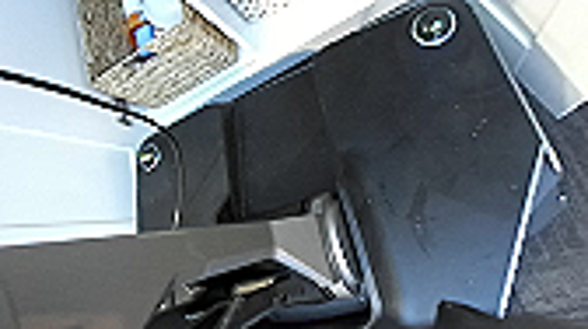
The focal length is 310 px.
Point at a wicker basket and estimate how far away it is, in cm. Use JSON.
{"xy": [194, 50], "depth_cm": 69.9}
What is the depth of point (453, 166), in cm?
37.4
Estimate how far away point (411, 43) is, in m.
0.429
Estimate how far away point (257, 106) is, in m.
0.586
